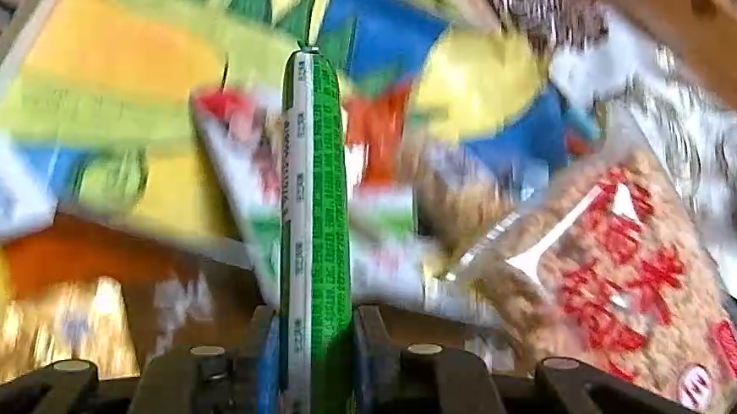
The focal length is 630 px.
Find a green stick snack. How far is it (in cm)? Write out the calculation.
Position in the image: (318, 308)
Endpoints: (282, 271), (349, 270)
Size in pixels = √((349 − 282)² + (271 − 270)²) = 67 px
Real size ≈ 1.6 cm
Depth = focal length × real size ÷ size in pixels = 630 × 1.6 ÷ 67 = 15.0 cm
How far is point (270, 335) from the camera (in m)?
0.127
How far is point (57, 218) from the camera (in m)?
0.250
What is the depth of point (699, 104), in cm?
47.0
